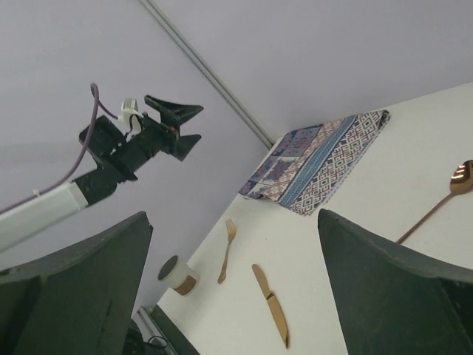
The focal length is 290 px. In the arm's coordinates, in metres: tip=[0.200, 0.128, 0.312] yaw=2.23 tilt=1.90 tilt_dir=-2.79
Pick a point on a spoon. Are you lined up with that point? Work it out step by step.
Spoon: at (462, 177)
Where the gripper would land, going straight down: below the image
Gap right in the image ≈ 0.184 m
Gap up in the image ≈ 0.244 m
Image right, in the arm's axes = (cos(yaw), sin(yaw)) = (cos(2.23), sin(2.23)) = (-0.612, 0.790)
Image up, in the arm's axes = (-sin(yaw), cos(yaw)) = (-0.790, -0.612)
Move = gap right × image right + gap up × image up = 0.184 × (-0.612, 0.790) + 0.244 × (-0.790, -0.612) = (-0.305, -0.004) m
Target = tip + move = (0.200, 0.128) + (-0.305, -0.004) = (-0.105, 0.124) m
Distance to move = √((-0.305)² + (-0.004)²) = 0.305 m
Lined up (within 0.02 m)? 0.305 ≥ 0.02, so no
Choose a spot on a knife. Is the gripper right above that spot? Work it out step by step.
Knife: at (276, 310)
Where the gripper would land, going straight down: below the image
Gap right in the image ≈ -0.166 m
Gap up in the image ≈ 0.226 m
Image right, in the arm's axes = (cos(yaw), sin(yaw)) = (cos(2.23), sin(2.23)) = (-0.612, 0.790)
Image up, in the arm's axes = (-sin(yaw), cos(yaw)) = (-0.790, -0.612)
Move = gap right × image right + gap up × image up = -0.166 × (-0.612, 0.790) + 0.226 × (-0.790, -0.612) = (-0.077, -0.269) m
Target = tip + move = (0.200, 0.128) + (-0.077, -0.269) = (0.123, -0.141) m
Distance to move = √((-0.077)² + (-0.269)²) = 0.280 m
Lined up (within 0.02 m)? 0.280 ≥ 0.02, so no
